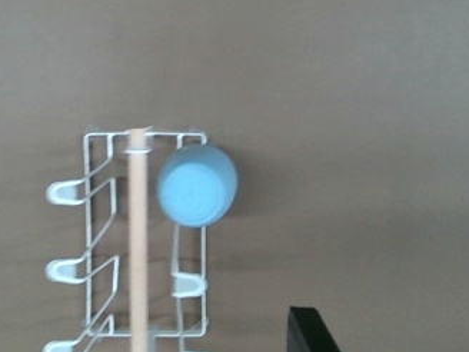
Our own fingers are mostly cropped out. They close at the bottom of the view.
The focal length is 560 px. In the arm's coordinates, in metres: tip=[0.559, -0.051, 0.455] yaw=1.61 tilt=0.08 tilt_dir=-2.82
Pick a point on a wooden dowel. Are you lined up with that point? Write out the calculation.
Wooden dowel: at (137, 269)
Spot straight below the gripper: (160, 181)
Offset right in the image: about -0.015 m
Offset up in the image: about -0.053 m
Image right, in the arm's axes = (cos(yaw), sin(yaw)) = (cos(1.61), sin(1.61)) = (-0.039, 0.999)
Image up, in the arm's axes = (-sin(yaw), cos(yaw)) = (-0.999, -0.039)
Move = offset right * image right + offset up * image up = -0.015 * (-0.039, 0.999) + (-0.053) * (-0.999, -0.039) = (0.054, -0.013) m
Goal = tip + move = (0.559, -0.051) + (0.054, -0.013) = (0.613, -0.064) m
Length of the move = sqrt(0.054^2 + (-0.013)^2) = 0.056 m
Lined up (within 0.02 m)? 0.056 >= 0.02, so no
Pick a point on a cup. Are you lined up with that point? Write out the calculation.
Cup: at (196, 186)
Spot straight below the gripper: (160, 181)
Offset right in the image: about 0.034 m
Offset up in the image: about 0.011 m
Image right, in the arm's axes = (cos(yaw), sin(yaw)) = (cos(1.61), sin(1.61)) = (-0.039, 0.999)
Image up, in the arm's axes = (-sin(yaw), cos(yaw)) = (-0.999, -0.039)
Move = offset right * image right + offset up * image up = 0.034 * (-0.039, 0.999) + 0.011 * (-0.999, -0.039) = (-0.012, 0.034) m
Goal = tip + move = (0.559, -0.051) + (-0.012, 0.034) = (0.547, -0.017) m
Length of the move = sqrt((-0.012)^2 + 0.034^2) = 0.036 m
Lined up (within 0.02 m)? 0.036 >= 0.02, so no
